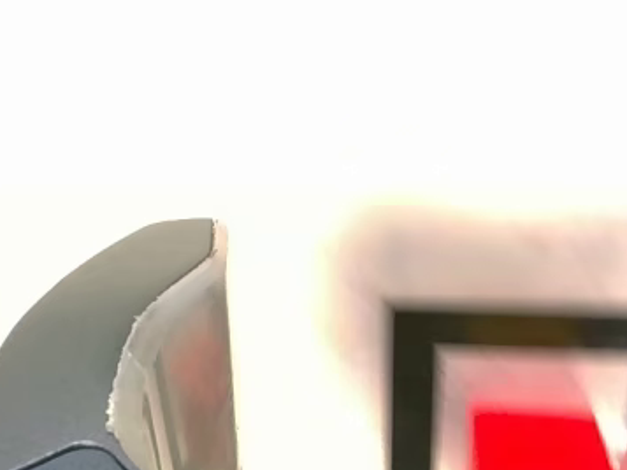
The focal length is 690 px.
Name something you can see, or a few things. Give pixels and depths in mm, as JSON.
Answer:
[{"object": "red cube", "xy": [538, 451], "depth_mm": 226}]

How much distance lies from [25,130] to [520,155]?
6.35 inches

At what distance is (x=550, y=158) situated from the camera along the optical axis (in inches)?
8.33

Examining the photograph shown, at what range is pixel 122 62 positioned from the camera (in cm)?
21.7

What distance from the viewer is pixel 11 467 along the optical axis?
67mm

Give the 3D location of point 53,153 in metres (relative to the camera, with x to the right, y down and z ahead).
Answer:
(-0.091, -0.029, 0.233)

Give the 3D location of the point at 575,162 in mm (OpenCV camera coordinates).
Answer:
(74, -20, 211)

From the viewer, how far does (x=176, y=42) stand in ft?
0.698

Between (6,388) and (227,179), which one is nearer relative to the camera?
(6,388)

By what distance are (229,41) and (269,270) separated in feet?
0.253

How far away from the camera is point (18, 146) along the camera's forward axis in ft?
0.767

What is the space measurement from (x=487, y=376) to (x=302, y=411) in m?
0.068

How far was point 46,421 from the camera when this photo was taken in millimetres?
72

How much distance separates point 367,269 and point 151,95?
91 mm

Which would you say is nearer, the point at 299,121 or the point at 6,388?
the point at 6,388

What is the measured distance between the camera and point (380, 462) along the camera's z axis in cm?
26.4

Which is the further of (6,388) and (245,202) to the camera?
(245,202)

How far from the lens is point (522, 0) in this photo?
0.197 metres
